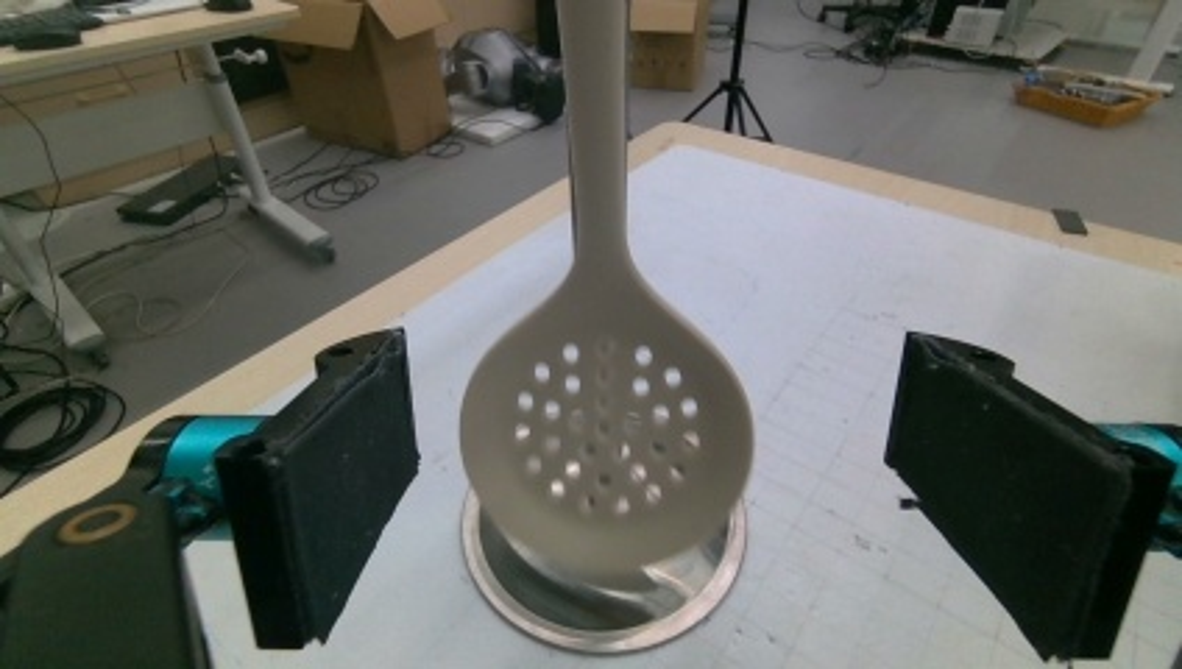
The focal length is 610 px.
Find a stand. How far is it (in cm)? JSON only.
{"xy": [731, 87], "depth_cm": 169.5}
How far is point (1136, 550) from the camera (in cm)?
6.1
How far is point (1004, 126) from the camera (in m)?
2.33
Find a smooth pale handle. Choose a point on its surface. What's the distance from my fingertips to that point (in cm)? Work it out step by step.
Where the fingertips would meet: at (642, 374), depth ≈ 11.4 cm
Smooth pale handle: at (597, 48), depth ≈ 16.9 cm
Forward = object depth - fingertip depth = 16.9 - 11.4 = 5.5 cm
Right of the fingertips ≈ -0.8 cm
Down from the fingertips ≈ -8.7 cm
Distance = √(forward² + right² + down²) = √(5.5² + (-0.8)² + (-8.7)²) = 10.3 cm
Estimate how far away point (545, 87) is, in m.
2.32
